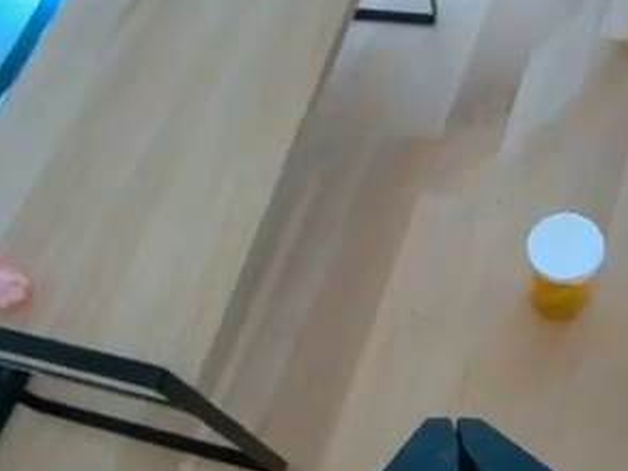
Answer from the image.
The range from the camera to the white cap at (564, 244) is 42 cm.
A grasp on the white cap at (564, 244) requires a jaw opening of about 5 cm.
